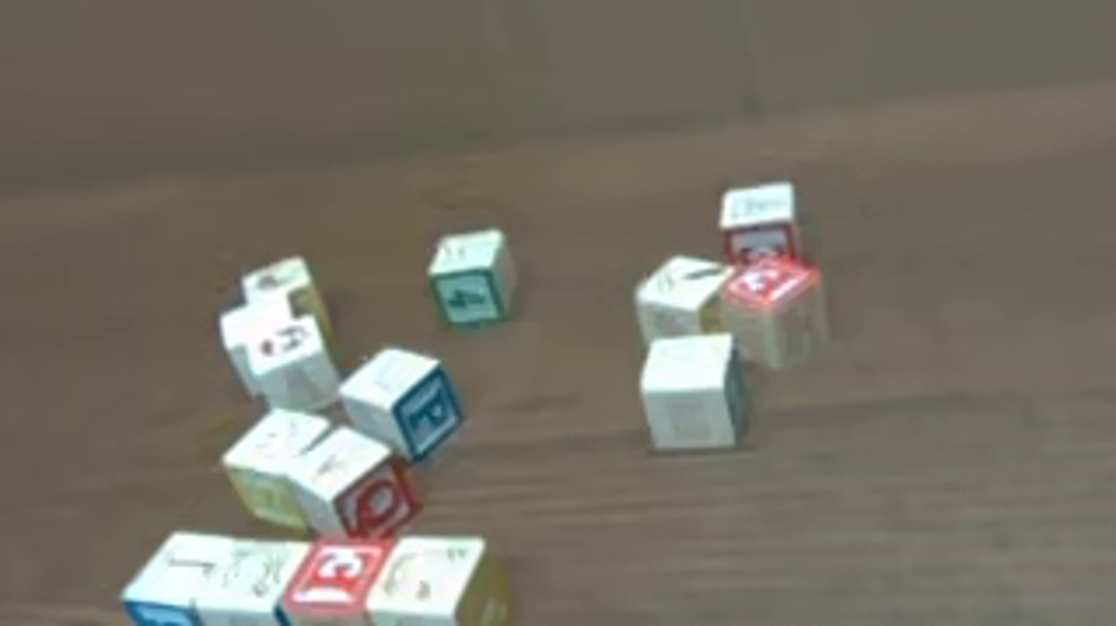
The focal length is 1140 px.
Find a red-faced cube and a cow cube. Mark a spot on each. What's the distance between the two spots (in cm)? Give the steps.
Red-faced cube: pixel (323, 603), depth ~ 34.6 cm
Cow cube: pixel (442, 606), depth ~ 33.3 cm
Gap in the image plane ~ 3.8 cm
Depth gap = 34.6 - 33.3 = 1.3 cm
Straight-line distance = sqrt(gap in the image plane**2 + depth gap**2) = sqrt(3.8**2 + 1.3**2) = 4.0 cm
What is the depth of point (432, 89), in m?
0.671
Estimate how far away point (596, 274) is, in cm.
52.3
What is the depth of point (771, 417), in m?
0.414
